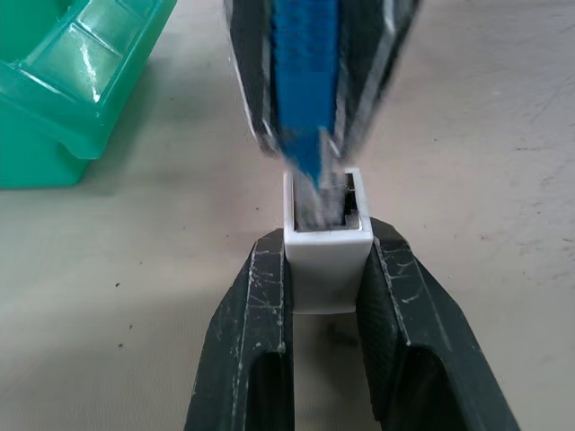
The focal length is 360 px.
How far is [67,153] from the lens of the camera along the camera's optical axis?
12.2cm

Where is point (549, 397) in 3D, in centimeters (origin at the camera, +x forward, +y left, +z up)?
(7.8, -5.8, -4.0)

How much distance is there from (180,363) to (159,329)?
0.012m

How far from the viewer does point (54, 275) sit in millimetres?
108

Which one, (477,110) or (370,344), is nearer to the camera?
(370,344)

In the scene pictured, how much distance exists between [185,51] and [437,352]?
0.182 meters

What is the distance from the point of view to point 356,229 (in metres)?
0.075

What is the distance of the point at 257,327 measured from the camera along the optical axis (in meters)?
0.061

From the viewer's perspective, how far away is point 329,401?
0.076m

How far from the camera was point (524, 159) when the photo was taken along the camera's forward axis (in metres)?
0.120

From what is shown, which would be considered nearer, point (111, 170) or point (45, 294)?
point (45, 294)

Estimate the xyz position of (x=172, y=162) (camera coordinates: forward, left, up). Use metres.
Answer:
(0.133, 0.043, 0.020)

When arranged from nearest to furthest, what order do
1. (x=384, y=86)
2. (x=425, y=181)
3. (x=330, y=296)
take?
(x=384, y=86)
(x=330, y=296)
(x=425, y=181)

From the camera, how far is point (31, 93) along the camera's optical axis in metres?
0.100

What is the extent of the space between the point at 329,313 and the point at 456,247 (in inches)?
1.71

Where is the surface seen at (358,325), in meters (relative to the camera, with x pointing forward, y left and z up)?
(0.083, -0.017, -0.026)

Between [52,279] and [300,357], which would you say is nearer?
[300,357]

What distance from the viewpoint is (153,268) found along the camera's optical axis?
106mm

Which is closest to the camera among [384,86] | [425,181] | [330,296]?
[384,86]

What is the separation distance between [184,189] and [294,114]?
7.2 centimetres

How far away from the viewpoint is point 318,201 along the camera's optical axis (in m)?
0.072

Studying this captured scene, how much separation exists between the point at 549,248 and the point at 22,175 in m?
0.173

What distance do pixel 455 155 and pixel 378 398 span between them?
89 mm
